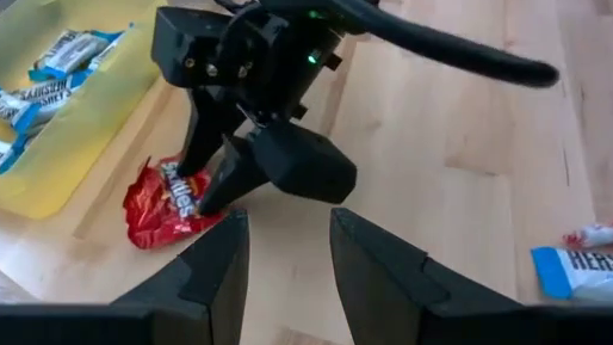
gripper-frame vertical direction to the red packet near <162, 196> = down
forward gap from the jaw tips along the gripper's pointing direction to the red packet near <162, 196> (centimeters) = 17.3
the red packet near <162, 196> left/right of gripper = left
